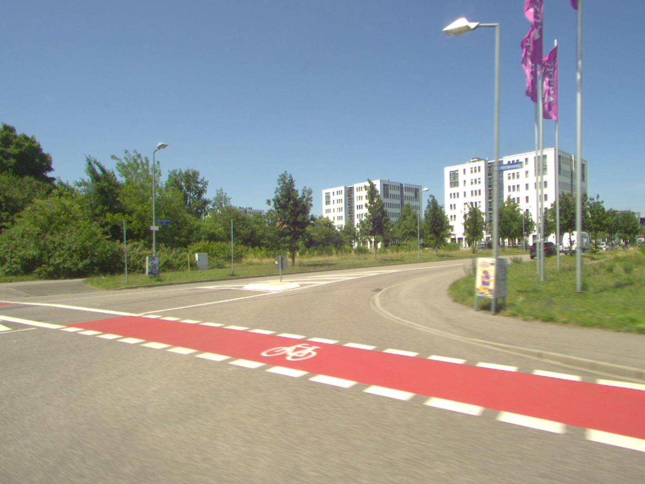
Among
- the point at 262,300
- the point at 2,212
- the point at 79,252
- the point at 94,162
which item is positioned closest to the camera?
the point at 262,300

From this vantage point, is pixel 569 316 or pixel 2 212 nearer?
pixel 569 316

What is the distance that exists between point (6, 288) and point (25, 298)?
6.06m

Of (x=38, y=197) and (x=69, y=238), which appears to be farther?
(x=38, y=197)

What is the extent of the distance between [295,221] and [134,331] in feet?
70.2

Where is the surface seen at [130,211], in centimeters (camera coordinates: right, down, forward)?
(-1427, -216, 3144)

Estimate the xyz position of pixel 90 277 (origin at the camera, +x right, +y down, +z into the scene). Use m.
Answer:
(-12.28, 1.84, 22.37)

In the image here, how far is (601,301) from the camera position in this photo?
10.5 metres

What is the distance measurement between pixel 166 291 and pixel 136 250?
42.2 ft

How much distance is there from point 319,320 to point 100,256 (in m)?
20.9

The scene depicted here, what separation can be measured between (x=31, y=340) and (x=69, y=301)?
627 centimetres

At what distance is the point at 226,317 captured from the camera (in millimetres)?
9340

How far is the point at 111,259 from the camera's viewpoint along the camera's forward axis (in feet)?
84.3

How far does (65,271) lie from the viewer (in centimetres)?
2472

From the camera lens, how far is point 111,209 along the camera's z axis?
101 ft

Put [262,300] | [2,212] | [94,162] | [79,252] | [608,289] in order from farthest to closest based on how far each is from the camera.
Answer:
[94,162] > [2,212] > [79,252] > [608,289] > [262,300]

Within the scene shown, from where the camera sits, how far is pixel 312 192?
30.3 meters

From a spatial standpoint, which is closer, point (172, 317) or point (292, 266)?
point (172, 317)

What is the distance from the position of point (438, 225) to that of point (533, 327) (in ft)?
124

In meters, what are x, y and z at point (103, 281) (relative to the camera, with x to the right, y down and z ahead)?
(-10.73, 1.88, 20.70)

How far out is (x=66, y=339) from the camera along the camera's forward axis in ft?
24.0

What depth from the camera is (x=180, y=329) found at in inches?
315

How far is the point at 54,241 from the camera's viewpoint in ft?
81.9
